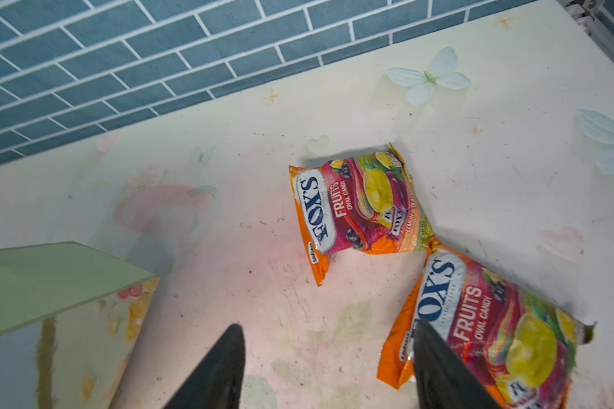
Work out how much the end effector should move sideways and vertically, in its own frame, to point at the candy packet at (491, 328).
right by 12.7 centimeters, then down by 9.9 centimeters

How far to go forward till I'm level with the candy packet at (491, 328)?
7.5 centimeters

